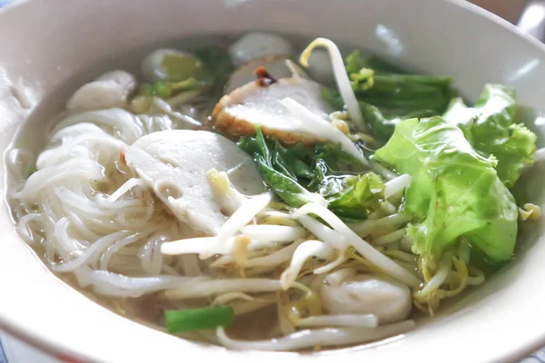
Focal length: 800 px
<question>The chopped green onion seen at column 198, row 318, length end to end?</question>
<answer>2.0cm</answer>
<question>Along its longest axis, how long is the noodle soup?
(1) 17.1cm
(2) 12.1cm
(3) 8.5cm
(4) 6.0cm</question>
<answer>1</answer>
<question>Between the noodle soup seen at column 273, row 192 and the chopped green onion seen at column 198, row 318, what's the distance?
(1) 5.9cm
(2) 3.4cm
(3) 1.9cm</question>
<answer>1</answer>
